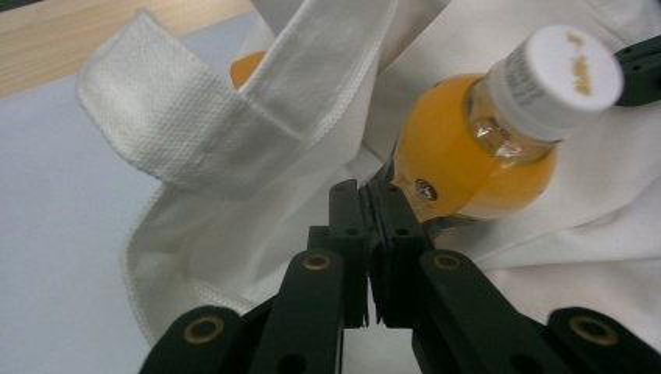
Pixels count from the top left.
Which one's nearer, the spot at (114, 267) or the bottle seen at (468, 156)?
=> The nearer one is the bottle seen at (468, 156).
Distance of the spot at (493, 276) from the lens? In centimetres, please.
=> Close to 19.6 centimetres.
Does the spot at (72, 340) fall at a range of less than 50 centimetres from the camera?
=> Yes
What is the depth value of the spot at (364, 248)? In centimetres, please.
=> Roughly 8.0 centimetres from the viewpoint.
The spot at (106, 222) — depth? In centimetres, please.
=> It's about 21.4 centimetres away.
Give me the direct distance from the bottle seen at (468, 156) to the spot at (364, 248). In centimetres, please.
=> Roughly 6.0 centimetres in a straight line.
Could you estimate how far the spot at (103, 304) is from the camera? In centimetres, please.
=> I'd estimate 19.7 centimetres.
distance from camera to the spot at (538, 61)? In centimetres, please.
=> That's 9.2 centimetres.
